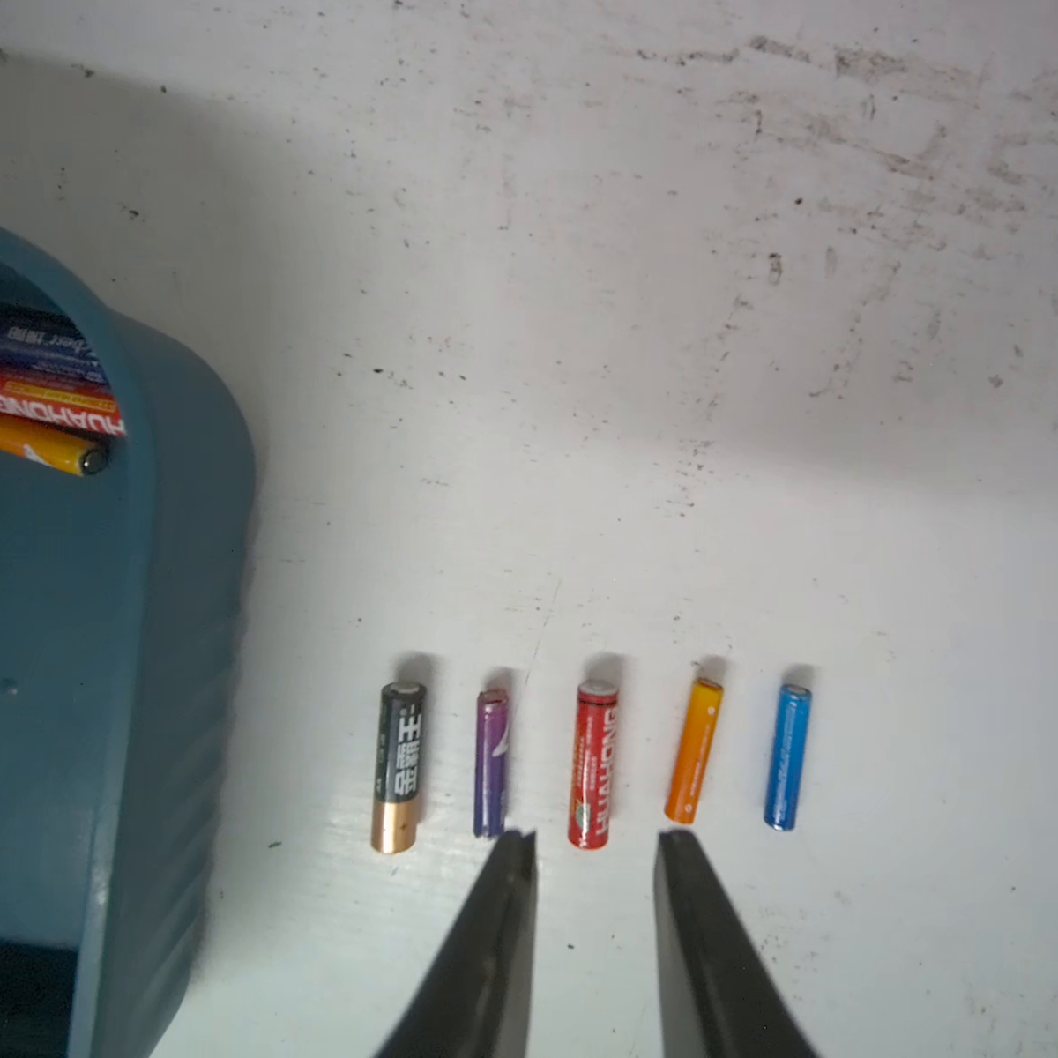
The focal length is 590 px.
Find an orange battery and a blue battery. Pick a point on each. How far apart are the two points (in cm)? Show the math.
Orange battery: at (12, 435), depth ≈ 17.3 cm
Blue battery: at (794, 696), depth ≈ 18.9 cm
Gap in the image plane ≈ 24.6 cm
Depth gap = 18.9 - 17.3 = 1.6 cm
Straight-line distance = √(gap in the image plane² + depth gap²) = √(24.6² + 1.6²) = 24.7 cm
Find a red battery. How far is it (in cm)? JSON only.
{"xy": [594, 714], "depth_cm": 18.3}
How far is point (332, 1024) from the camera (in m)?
0.202
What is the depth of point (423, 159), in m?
0.181
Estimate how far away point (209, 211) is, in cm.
18.0
